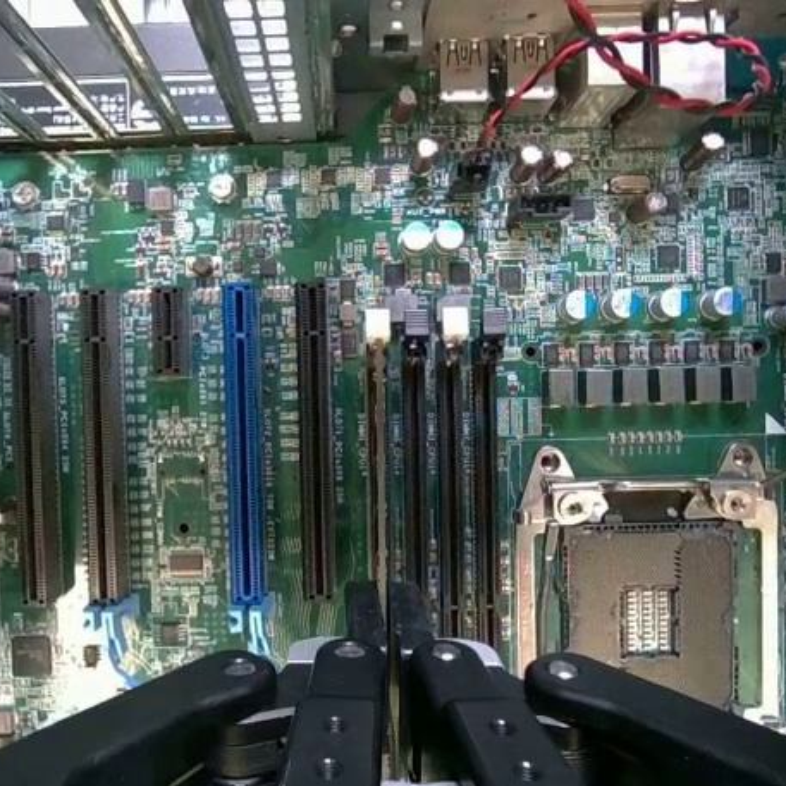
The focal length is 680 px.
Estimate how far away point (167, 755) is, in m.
0.090
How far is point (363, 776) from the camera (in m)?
0.076
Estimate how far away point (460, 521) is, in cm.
19.7
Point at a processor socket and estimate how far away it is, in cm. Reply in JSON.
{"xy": [649, 602], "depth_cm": 19.7}
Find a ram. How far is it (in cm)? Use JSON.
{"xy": [377, 465], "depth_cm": 19.7}
